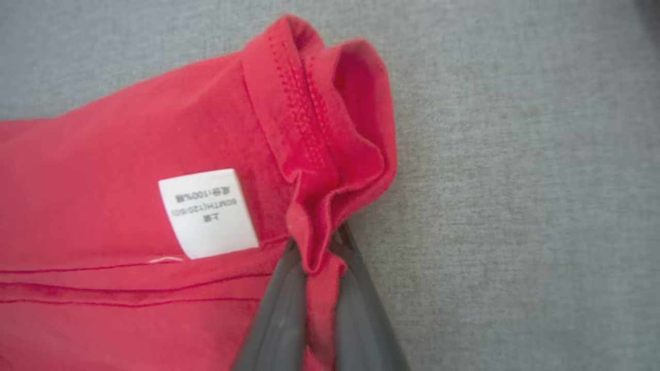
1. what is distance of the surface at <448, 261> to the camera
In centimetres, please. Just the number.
9
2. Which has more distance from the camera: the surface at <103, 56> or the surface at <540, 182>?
surface at <103, 56>
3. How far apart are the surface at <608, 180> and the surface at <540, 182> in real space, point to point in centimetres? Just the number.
2
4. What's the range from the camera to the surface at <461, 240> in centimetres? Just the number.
9
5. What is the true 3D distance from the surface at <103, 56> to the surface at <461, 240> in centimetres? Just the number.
18
